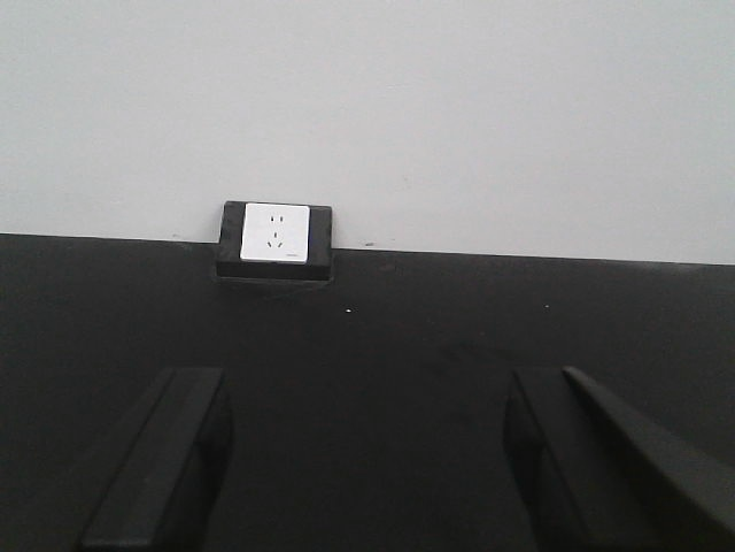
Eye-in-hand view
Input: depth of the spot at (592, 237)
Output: I'd estimate 83.3 centimetres.
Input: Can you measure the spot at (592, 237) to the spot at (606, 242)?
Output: Approximately 2.5 centimetres.
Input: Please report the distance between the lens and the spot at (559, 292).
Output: About 76.2 centimetres from the camera.
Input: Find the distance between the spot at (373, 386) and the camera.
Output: Roughly 58.2 centimetres from the viewpoint.
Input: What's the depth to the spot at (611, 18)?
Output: Close to 68.8 centimetres.
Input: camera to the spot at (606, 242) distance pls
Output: It's about 83.8 centimetres away.
